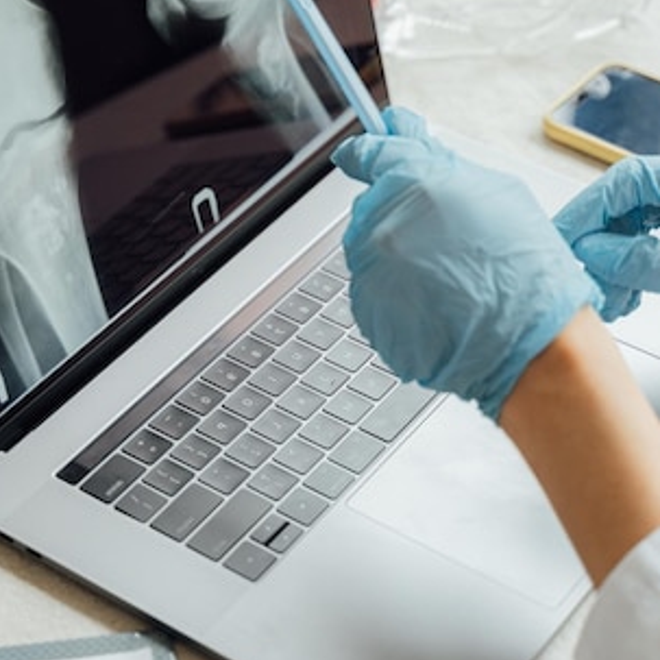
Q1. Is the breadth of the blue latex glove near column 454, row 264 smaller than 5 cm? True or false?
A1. false

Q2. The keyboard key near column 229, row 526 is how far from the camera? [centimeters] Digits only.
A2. 108.6

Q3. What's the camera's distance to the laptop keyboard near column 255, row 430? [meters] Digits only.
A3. 1.132

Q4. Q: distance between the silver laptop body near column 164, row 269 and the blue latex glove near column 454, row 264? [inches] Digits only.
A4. 6.9

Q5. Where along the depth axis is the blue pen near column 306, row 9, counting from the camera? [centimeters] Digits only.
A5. 116.5

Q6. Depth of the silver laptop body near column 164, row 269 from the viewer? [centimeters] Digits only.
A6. 120.0

